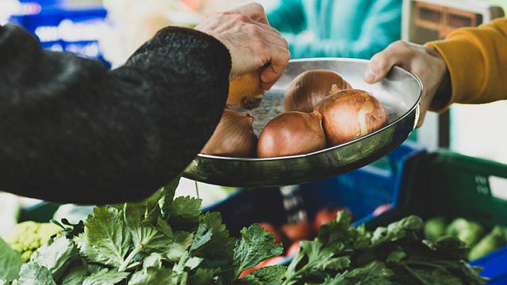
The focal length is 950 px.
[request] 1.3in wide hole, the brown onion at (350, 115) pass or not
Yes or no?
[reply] No.
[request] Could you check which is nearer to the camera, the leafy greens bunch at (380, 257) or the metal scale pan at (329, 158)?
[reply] The metal scale pan.
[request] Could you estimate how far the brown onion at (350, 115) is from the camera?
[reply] 121.7cm.
